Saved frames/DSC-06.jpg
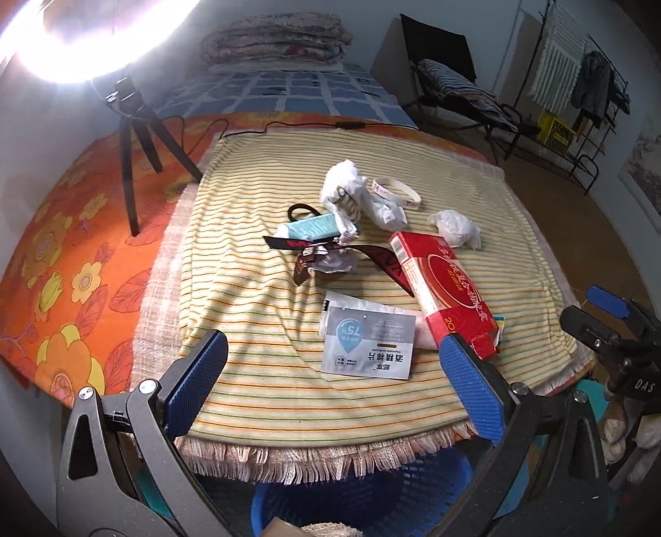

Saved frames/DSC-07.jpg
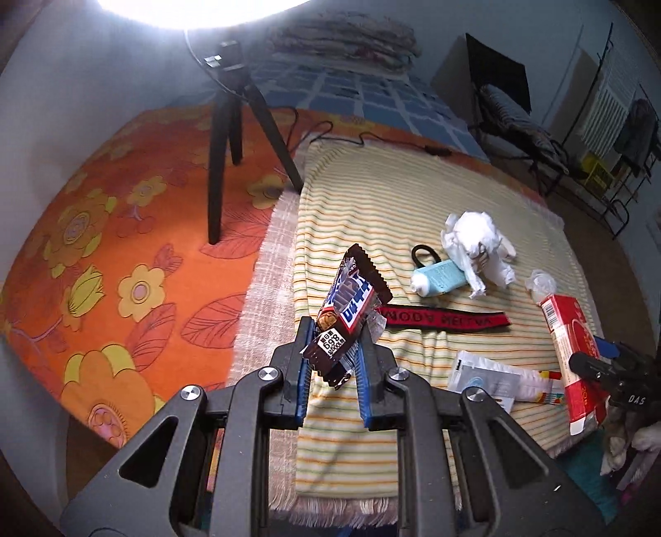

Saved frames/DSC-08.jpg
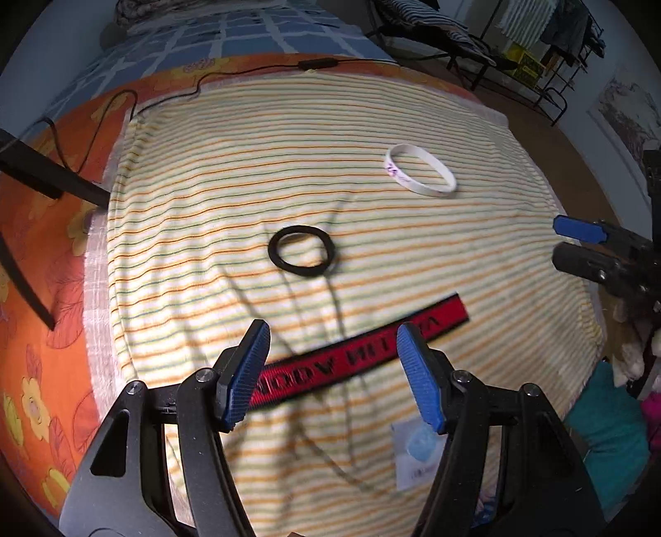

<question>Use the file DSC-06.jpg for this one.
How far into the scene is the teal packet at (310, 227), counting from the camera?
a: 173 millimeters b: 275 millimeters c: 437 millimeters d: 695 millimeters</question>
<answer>b: 275 millimeters</answer>
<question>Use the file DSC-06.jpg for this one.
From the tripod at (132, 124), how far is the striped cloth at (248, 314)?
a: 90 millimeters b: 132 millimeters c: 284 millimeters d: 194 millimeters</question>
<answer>c: 284 millimeters</answer>
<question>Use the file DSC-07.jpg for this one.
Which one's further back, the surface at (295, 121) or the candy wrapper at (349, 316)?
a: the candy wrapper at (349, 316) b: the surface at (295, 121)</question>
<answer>b: the surface at (295, 121)</answer>
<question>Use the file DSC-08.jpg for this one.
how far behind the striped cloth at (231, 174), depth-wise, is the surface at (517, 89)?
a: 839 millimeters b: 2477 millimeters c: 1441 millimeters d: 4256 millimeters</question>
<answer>c: 1441 millimeters</answer>
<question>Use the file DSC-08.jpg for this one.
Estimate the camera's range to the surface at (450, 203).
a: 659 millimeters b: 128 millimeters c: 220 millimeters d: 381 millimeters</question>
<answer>c: 220 millimeters</answer>
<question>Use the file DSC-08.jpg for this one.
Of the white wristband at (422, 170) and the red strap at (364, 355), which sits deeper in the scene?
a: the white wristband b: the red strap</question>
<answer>a: the white wristband</answer>
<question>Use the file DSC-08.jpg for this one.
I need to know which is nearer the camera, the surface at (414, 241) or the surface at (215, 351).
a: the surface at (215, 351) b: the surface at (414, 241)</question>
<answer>a: the surface at (215, 351)</answer>
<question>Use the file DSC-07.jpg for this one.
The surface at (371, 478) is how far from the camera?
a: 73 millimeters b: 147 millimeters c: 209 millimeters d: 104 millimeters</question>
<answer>b: 147 millimeters</answer>
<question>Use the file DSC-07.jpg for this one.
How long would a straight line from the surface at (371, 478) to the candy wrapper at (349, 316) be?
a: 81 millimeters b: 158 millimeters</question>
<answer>b: 158 millimeters</answer>
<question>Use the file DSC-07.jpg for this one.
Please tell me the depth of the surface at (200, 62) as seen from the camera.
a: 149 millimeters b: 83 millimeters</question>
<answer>a: 149 millimeters</answer>
